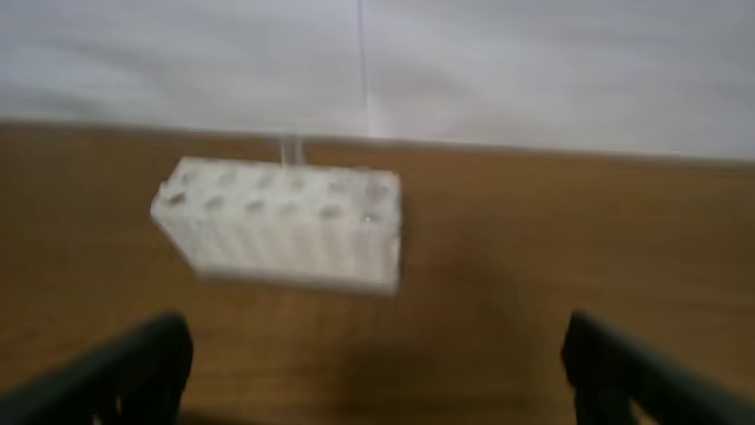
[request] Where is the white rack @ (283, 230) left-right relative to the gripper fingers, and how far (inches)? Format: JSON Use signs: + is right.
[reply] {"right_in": -3.2}
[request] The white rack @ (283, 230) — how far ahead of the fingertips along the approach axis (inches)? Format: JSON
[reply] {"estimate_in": 6.4}
